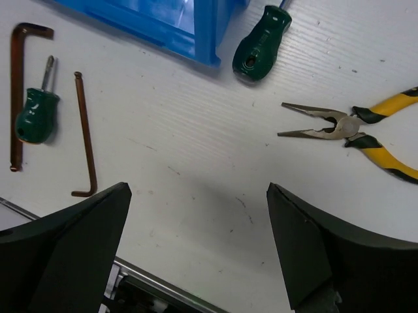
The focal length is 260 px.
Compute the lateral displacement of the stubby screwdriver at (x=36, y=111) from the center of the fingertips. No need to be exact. Left by 0.18 meters
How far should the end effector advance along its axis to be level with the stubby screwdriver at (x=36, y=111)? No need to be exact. 0.13 meters
